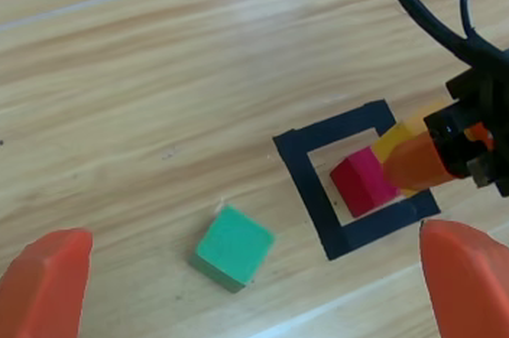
[request] Does the green block measure wider than 3 cm across? Answer yes or no.
[reply] yes
[request] Quick one: depth of the square near (339,239)? [centimeters] Roughly is fine.
[reply] That's 42 cm.
